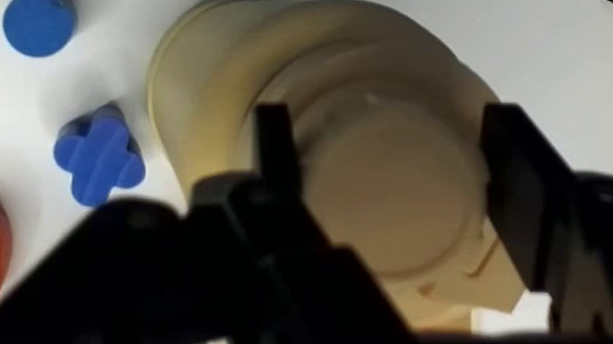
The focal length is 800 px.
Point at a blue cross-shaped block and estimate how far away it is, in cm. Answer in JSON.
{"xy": [99, 158], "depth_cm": 37.3}
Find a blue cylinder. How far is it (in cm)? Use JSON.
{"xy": [41, 21], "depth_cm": 34.6}
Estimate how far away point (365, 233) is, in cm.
15.5
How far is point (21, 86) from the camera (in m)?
0.405
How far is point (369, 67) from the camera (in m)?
0.176
